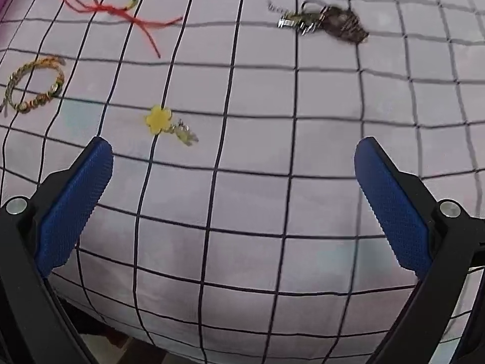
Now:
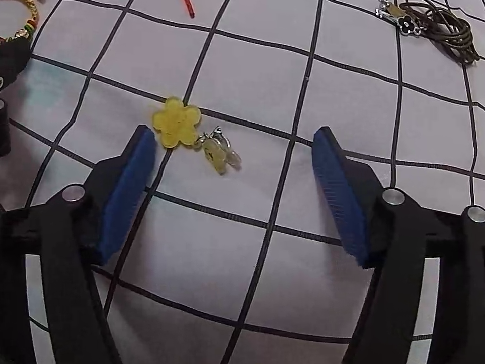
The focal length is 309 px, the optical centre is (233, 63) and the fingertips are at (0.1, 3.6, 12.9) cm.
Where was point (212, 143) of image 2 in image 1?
[178, 129]
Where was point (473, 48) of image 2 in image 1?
[362, 29]
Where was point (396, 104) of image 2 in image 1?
[294, 84]
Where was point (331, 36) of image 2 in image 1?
[246, 49]
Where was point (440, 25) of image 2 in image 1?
[331, 19]
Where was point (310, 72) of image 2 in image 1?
[232, 76]
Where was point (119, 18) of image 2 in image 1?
[118, 67]
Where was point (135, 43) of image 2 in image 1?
[129, 80]
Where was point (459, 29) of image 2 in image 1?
[347, 18]
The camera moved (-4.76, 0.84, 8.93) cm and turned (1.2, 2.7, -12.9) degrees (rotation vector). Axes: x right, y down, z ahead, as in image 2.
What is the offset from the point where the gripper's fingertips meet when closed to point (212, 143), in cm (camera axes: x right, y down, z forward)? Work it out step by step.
In image 1: (178, 129)
Lens distortion: small
With the camera's turn undone = (178, 129) rotated by (-1.2, -2.7, 12.9) degrees = (148, 121)
Disparity in x = 148 - 212 = -64 px
Pixels from centre = 148 - 233 = -85 px
Depth = (focal length × move right - pixels from centre × move ahead) / disparity = (309 × (-4.76) - (-85) × 8.93) / (-64) = (-1470.84 - (-759.05)) / (-64) = -711.79 / (-64) = 11.1 cm
Right of the camera = (x - centre x) × depth / focal length = (212 - 233) × 11.1 / 309 = -0.8 cm
Down from the camera = (y - centre y) × depth / focal length = (143 - 63) × 11.1 / 309 = 2.9 cm
Offset = (right, down, depth) - fingertips = (-0.8, 2.9, 11.1) - (0.1, 3.6, 12.9) = (-0.9, -0.7, -1.8) cm
Between the fingers? maybe
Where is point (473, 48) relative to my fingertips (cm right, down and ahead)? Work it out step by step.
In image 1: (362, 29)
Lens distortion: too large to triangulate
Depth by eye ≈ 14.0 cm
Right of the camera ≈ 14.0 cm
Down from the camera ≈ -0.8 cm
Offset = (right, down, depth) - fingertips = (14.0, -0.8, 14.0) - (0.1, 3.6, 12.9) = (13.9, -4.4, 1.1) cm
Between the fingers? no
